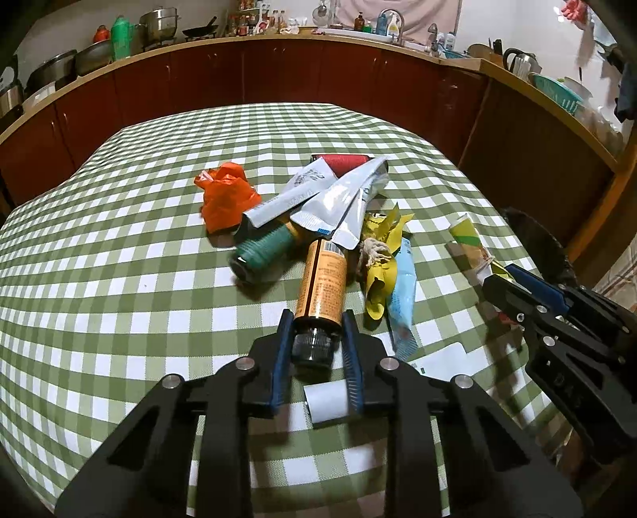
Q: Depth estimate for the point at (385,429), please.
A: 0.097 meters
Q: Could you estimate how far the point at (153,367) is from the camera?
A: 0.103 meters
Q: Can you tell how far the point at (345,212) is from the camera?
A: 0.145 meters
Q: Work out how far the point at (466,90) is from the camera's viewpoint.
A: 0.519 meters
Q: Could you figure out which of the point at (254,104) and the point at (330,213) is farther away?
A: The point at (254,104)
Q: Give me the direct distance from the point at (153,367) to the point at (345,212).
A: 0.145 meters
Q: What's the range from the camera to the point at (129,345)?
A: 0.107 meters
